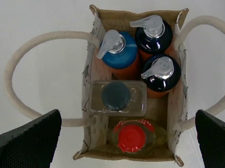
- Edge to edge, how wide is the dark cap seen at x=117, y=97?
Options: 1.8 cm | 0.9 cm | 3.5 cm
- 3.5 cm
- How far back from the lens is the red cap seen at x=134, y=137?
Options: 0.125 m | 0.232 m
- 0.232 m
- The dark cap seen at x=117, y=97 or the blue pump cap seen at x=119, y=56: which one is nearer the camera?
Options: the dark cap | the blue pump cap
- the dark cap
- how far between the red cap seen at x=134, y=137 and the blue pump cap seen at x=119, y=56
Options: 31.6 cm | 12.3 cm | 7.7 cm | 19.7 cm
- 12.3 cm
